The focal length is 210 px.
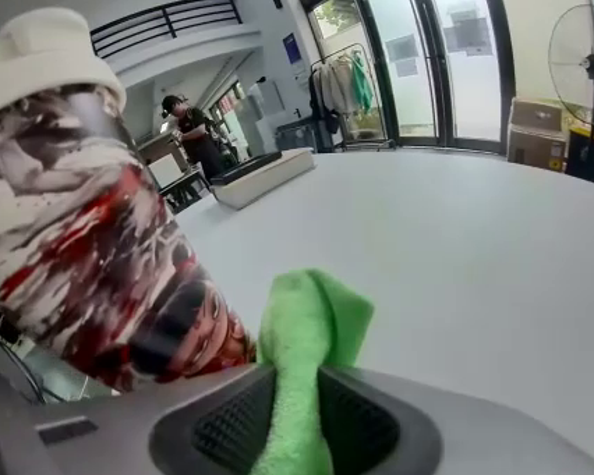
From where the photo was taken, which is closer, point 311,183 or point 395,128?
point 311,183

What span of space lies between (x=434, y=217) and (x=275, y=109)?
4.453m

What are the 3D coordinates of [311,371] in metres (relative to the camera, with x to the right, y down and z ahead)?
(0.007, 0.067, 0.093)

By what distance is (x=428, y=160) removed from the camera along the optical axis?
35.1cm

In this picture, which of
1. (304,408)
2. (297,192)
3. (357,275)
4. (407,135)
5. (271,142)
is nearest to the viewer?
(304,408)

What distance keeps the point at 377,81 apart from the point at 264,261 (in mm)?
3405

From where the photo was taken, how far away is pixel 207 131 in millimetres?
2248

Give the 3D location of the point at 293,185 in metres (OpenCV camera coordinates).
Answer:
(-0.007, -0.107, 0.431)

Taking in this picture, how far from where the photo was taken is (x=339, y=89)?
2.548m

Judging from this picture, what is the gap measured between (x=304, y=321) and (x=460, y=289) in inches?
4.92

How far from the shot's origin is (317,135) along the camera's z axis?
333.0 cm

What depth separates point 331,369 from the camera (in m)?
0.092

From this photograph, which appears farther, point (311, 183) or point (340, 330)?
point (311, 183)

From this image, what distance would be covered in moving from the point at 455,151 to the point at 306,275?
321.8cm

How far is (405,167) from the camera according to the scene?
1.155 feet

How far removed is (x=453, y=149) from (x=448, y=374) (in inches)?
127.74

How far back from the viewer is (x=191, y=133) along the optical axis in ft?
6.955

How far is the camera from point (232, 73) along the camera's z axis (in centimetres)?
424.3

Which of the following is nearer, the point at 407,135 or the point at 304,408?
the point at 304,408

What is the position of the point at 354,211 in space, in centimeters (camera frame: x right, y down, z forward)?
(7.7, -3.6, 27.6)

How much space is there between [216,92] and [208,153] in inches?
164.45

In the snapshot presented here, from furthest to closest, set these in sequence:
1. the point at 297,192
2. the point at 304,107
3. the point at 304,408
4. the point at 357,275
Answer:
the point at 304,107, the point at 297,192, the point at 357,275, the point at 304,408

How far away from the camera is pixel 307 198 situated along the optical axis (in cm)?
35.6
